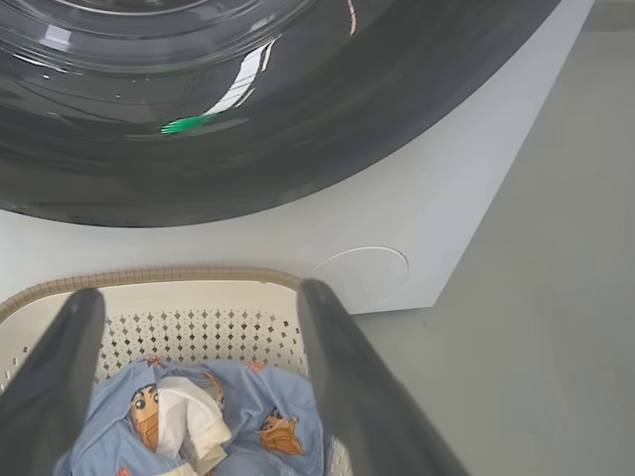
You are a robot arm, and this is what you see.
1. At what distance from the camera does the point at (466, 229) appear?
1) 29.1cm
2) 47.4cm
2
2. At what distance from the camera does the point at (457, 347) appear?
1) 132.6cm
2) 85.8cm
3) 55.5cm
3
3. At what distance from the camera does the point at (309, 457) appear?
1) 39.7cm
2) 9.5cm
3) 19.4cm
1
